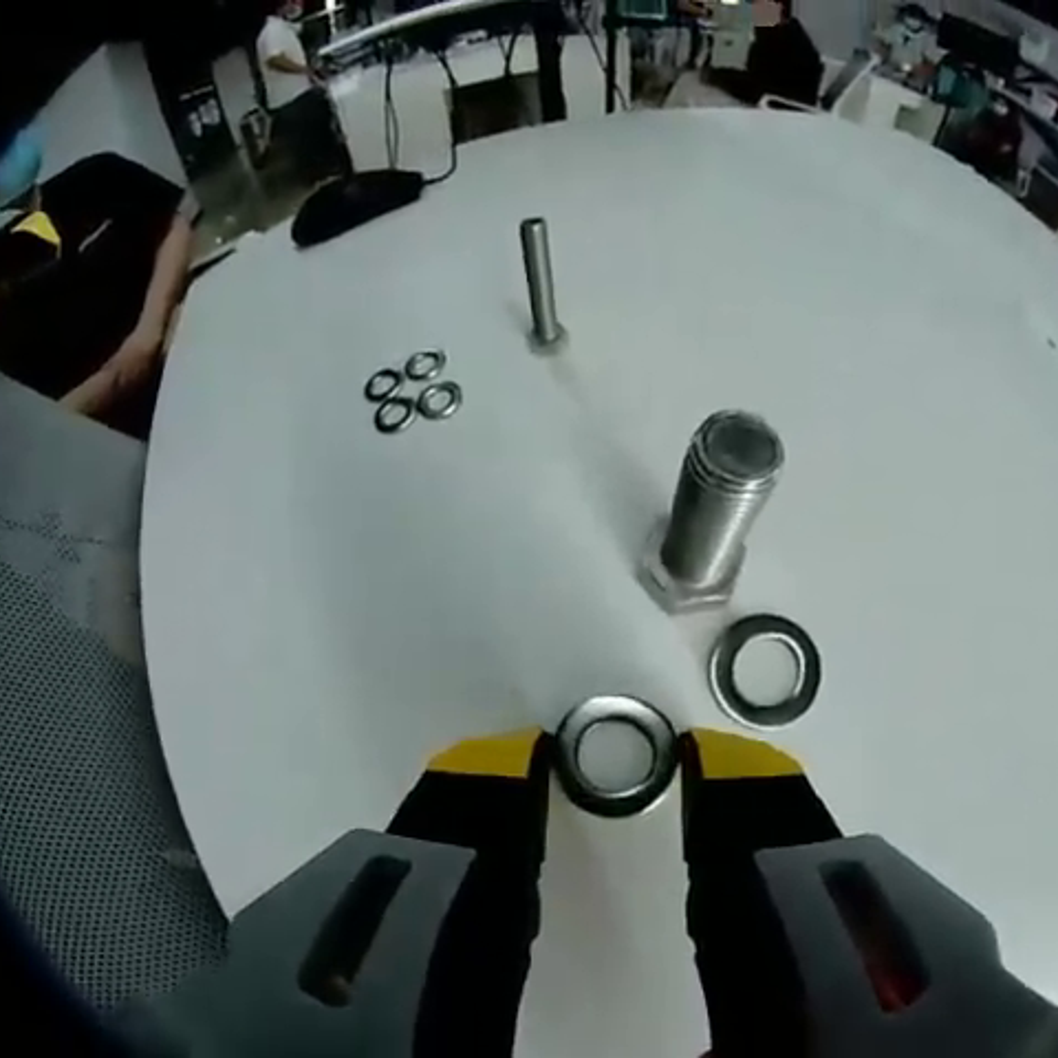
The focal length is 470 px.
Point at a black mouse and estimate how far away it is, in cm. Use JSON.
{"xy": [351, 195], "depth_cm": 24.4}
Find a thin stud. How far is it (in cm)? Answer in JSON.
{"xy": [541, 285], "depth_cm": 15.9}
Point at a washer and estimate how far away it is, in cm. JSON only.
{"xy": [616, 752], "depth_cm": 12.1}
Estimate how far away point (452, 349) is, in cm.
19.1
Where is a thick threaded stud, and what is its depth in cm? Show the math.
Pixel: (708, 508)
Endpoints: (674, 497), (747, 528)
Span in the image = √((747 − 674)² + (528 − 497)²) = 79 px
True span ≈ 1.7 cm
Distance = focal length × true span ÷ span in the image = 470 × 1.7 ÷ 79 = 10.1 cm
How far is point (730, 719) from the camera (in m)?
0.125
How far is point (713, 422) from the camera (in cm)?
8.8
